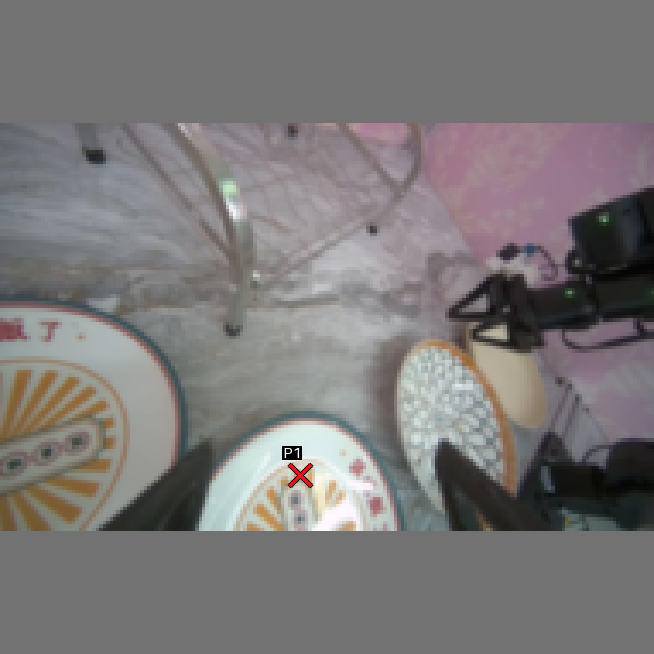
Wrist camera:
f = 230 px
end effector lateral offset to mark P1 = 0.8 in left
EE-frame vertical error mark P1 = 5.0 in down
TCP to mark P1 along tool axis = 2.7 in
